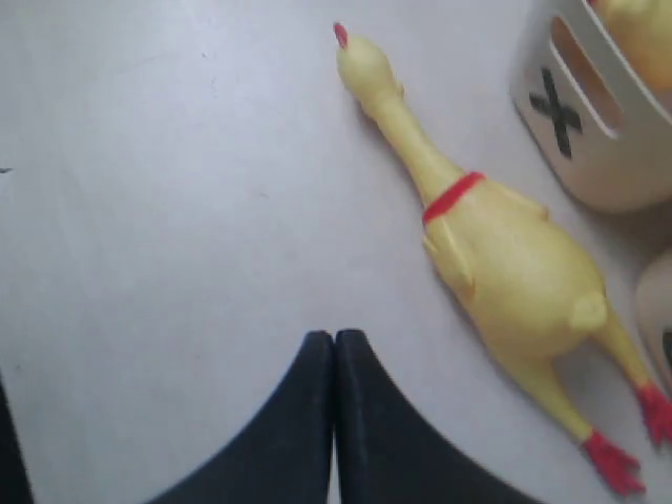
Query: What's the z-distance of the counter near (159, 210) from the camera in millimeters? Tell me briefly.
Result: Close to 420 mm.
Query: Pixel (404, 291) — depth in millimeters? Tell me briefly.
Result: Around 397 mm.
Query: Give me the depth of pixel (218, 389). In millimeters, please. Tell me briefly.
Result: Depth: 384 mm.
